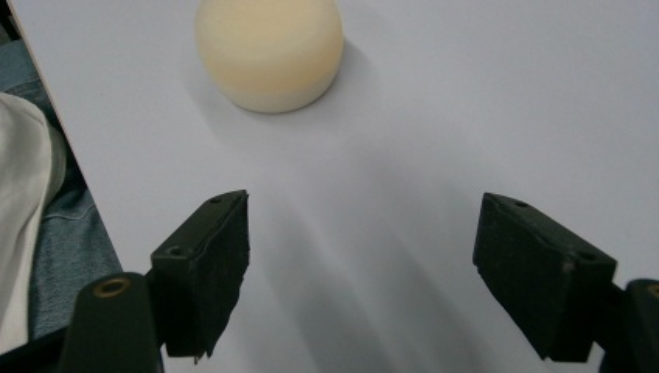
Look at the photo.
> The spot at pixel (608, 56) closer than the spot at pixel (269, 223)?
no
> How far does the camera sit from the soap at (268, 48)? Answer in inches.
around 5.4 inches
> Out of the spot at pixel (516, 358) and the spot at pixel (48, 241), which one is the farther away?
the spot at pixel (48, 241)
